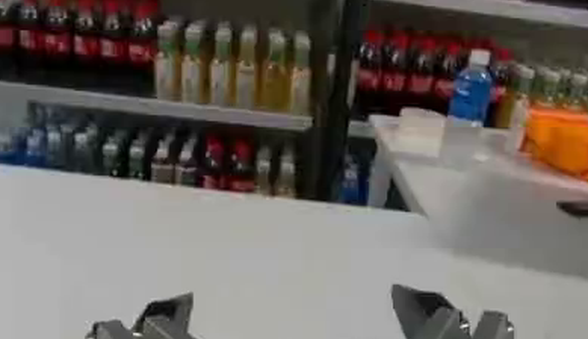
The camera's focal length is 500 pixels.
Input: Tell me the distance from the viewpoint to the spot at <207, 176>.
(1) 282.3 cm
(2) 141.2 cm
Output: 2
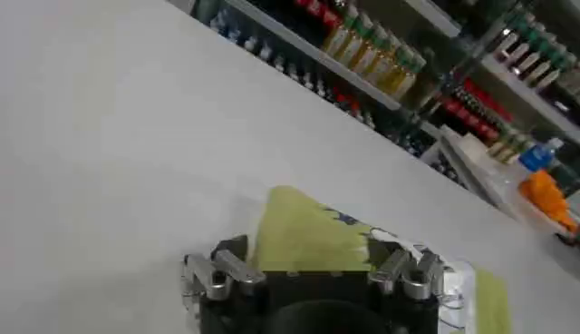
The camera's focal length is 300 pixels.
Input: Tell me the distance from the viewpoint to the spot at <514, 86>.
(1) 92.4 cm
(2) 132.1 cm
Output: 2
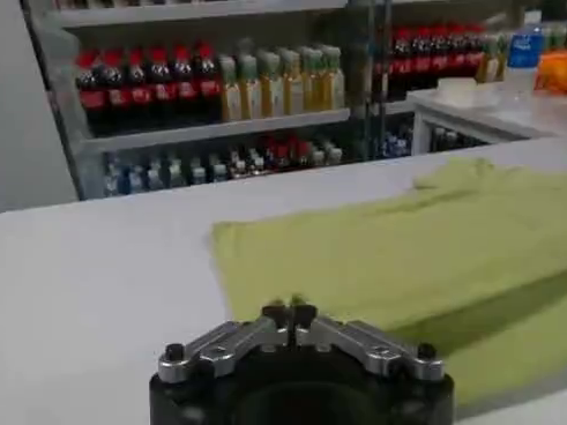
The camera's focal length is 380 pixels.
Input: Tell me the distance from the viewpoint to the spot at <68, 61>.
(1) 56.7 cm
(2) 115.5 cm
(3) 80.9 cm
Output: 2
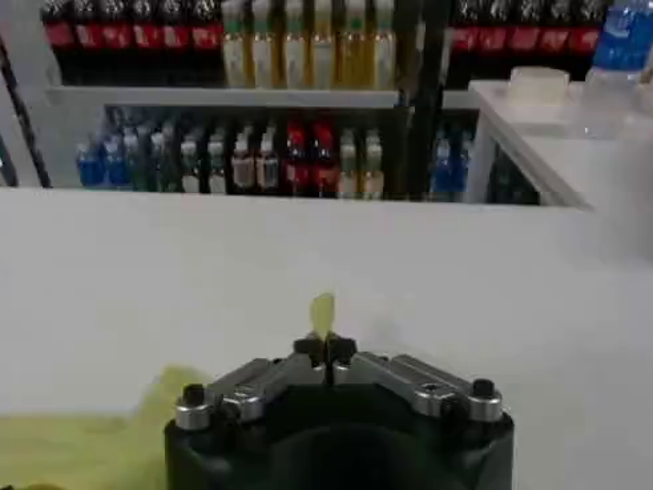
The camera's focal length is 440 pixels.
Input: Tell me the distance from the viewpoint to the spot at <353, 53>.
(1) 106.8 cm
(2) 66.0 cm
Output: 1
